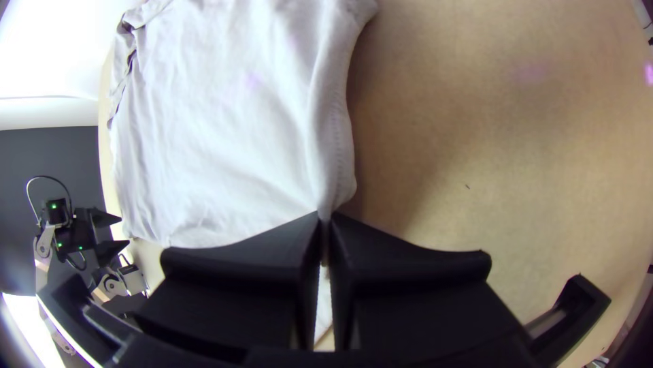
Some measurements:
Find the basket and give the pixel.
I can't spot any basket.
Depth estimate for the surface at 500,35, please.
Roughly 10.4cm from the viewpoint.
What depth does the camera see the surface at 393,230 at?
Its depth is about 14.4cm.
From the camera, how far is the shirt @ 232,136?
Depth: 19.3cm.
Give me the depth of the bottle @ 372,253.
This image doesn't seem to have a bottle in it.
